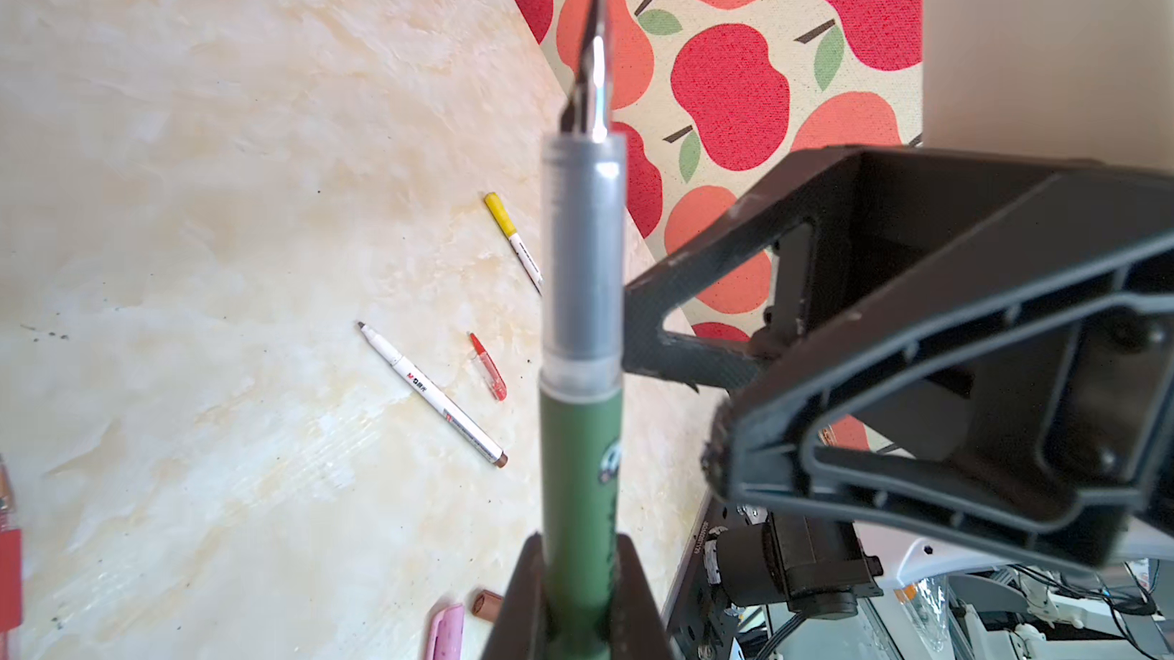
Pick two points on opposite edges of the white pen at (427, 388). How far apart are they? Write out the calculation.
Actual size ≈ 13.4 cm
Edges: (358, 322), (505, 464)
Size in the image = √((505 − 358)² + (464 − 322)²) = 204 px
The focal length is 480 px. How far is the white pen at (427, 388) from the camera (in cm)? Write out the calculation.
Distance = focal length × actual size ÷ size in the image = 480 × 13.4 ÷ 204 = 31.5 cm
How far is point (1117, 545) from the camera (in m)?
0.085
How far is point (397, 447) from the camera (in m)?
0.291
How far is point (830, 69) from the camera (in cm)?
60.3
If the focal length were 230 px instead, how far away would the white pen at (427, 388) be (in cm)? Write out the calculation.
Distance = focal length × actual size ÷ size in the image = 230 × 13.4 ÷ 204 = 15.1 cm
